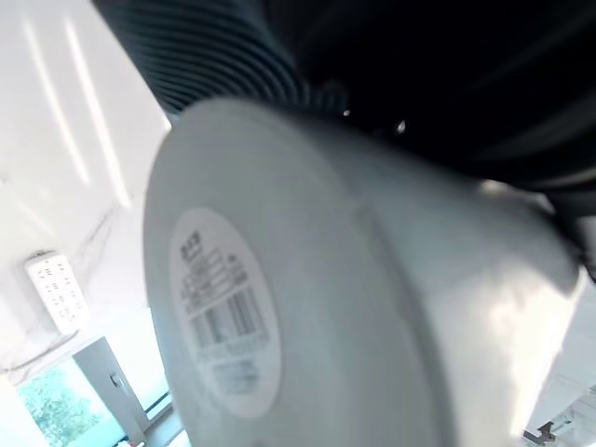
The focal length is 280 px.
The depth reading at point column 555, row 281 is 64 mm.
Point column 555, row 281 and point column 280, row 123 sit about 69 mm from each other.
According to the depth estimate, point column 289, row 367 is 61 mm from the camera.
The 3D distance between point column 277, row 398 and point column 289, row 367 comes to 10 mm.
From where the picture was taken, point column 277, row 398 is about 64 mm away.
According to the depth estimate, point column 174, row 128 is 69 mm from the camera.
